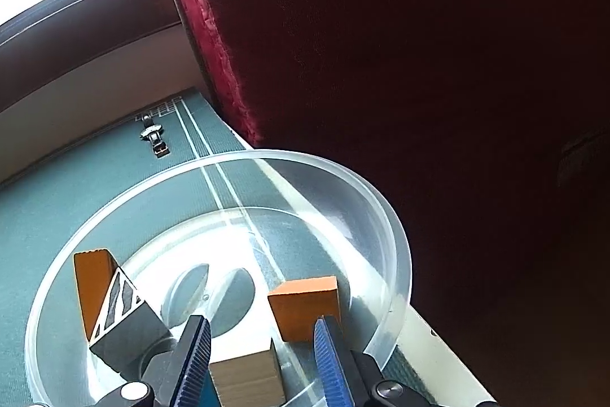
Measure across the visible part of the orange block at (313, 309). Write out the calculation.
Real span ~ 3.0 cm
Edge pixels: (273, 314), (338, 306)
Span in pixels = sqrt((338 - 273)**2 + (314 - 306)**2) = 65 px
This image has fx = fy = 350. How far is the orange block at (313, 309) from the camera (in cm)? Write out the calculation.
Depth = focal length * real span / span in pixels = 350 * 3.0 / 65 = 16.2 cm
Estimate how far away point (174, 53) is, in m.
0.54
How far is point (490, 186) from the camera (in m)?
0.55
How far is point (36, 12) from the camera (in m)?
0.47
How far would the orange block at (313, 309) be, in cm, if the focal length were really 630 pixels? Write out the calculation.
Depth = focal length * real span / span in pixels = 630 * 3.0 / 65 = 29.1 cm
